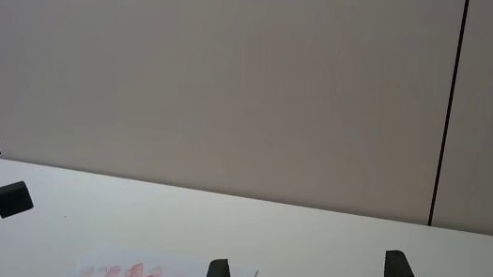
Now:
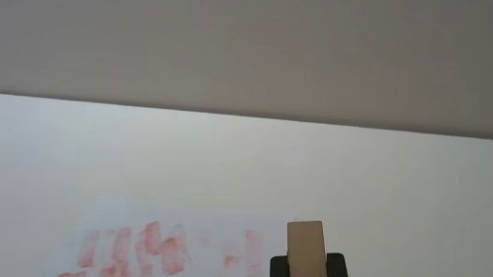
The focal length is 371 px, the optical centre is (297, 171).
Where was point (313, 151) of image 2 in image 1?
[274, 223]
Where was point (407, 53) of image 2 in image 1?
[348, 155]
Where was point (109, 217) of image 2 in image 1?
[104, 257]
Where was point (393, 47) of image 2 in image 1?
[339, 149]
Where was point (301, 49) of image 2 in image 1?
[273, 146]
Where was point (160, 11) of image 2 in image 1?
[172, 111]
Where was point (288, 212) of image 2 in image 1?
[246, 264]
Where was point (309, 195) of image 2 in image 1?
[264, 253]
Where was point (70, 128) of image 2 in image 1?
[84, 192]
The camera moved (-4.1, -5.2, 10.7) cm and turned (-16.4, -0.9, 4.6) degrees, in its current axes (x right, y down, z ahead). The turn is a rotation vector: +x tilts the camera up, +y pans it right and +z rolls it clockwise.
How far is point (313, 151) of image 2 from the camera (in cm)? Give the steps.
Match in image 1: (274, 223)
Lens distortion: small
Without the rotation = (274, 223) rotated by (16.4, 0.9, -4.6) degrees = (280, 118)
Disparity in x = 280 - 313 = -33 px
Pixels from centre = 280 - 297 = -17 px
Depth = (focal length * move right - pixels from centre * move ahead) / disparity = (371 * (-4.1) - (-17) * 10.7) / (-33) = (-1521.1 - (-181.9)) / (-33) = -1339.2 / (-33) = 40.6 cm
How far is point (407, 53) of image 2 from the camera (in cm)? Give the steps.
Match in image 1: (348, 155)
Lens distortion: small
Without the rotation = (348, 155) rotated by (16.4, 0.9, -4.6) degrees = (351, 39)
Disparity in x = 351 - 407 = -56 px
Pixels from centre = 351 - 297 = 54 px
Depth = (focal length * move right - pixels from centre * move ahead) / disparity = (371 * (-4.1) - 54 * 10.7) / (-56) = (-1521.1 - 577.8) / (-56) = -2098.9 / (-56) = 37.5 cm
